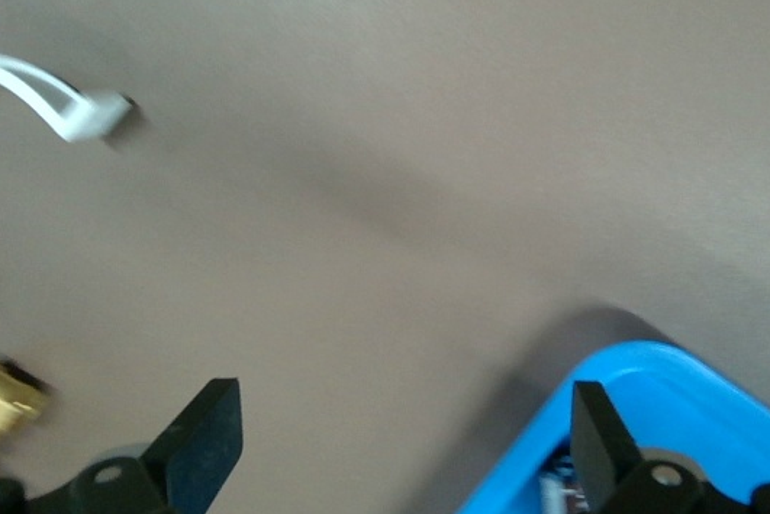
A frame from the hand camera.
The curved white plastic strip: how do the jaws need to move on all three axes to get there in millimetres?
157 to the left, 92 up, 100 forward
